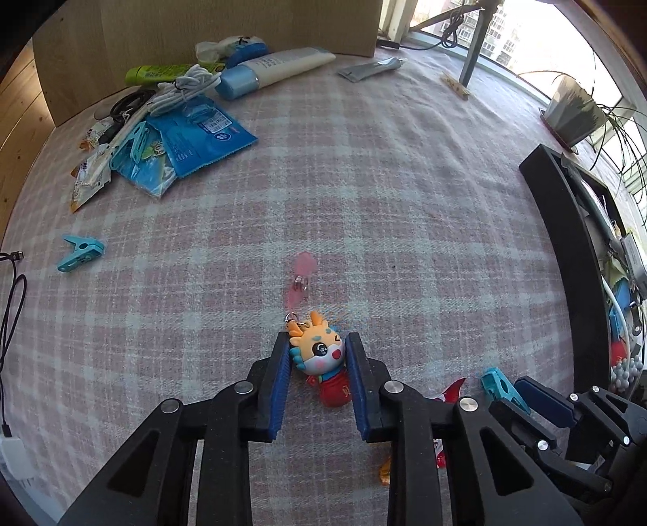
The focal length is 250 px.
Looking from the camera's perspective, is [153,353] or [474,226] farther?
[474,226]

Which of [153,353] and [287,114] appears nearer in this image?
[153,353]

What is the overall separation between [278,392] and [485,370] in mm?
129

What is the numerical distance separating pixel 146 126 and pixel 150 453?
0.792ft

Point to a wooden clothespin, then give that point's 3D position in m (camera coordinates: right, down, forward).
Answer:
[456, 86], at (0.188, -0.259, 0.230)

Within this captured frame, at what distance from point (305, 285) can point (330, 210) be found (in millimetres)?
49

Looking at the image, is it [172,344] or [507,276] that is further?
[507,276]

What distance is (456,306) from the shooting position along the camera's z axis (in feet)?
0.444

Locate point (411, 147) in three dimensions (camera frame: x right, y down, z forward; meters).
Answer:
(0.073, -0.101, 0.171)

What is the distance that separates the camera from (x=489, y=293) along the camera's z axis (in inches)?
5.52

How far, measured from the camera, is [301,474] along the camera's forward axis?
0.100 meters

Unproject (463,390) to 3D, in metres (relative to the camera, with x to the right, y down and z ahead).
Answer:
(0.087, 0.070, 0.120)

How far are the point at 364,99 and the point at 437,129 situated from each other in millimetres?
73

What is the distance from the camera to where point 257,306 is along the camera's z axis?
4.92 inches

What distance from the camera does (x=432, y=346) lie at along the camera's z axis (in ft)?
0.417

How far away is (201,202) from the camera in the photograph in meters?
0.140

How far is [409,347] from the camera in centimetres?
12.6

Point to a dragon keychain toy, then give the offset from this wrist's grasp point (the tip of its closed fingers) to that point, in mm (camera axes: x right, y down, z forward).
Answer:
[322,358], offset (1, 3, -23)

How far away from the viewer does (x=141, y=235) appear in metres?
0.130
